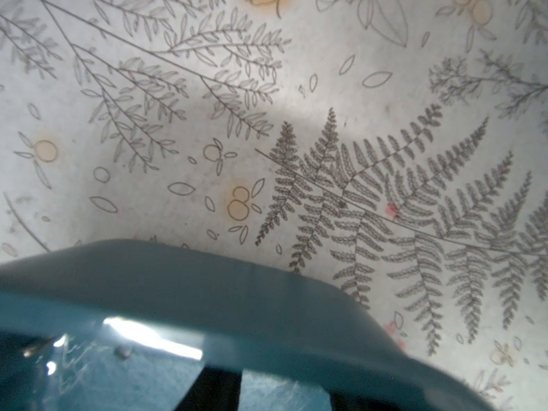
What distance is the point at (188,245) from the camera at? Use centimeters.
10.1 cm.
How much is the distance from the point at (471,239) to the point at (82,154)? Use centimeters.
17.0 cm.
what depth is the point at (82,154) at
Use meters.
0.099 m.
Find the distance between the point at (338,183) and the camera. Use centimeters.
9.9 cm.
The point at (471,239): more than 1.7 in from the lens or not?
Yep.
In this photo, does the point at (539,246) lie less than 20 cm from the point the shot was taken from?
Yep.
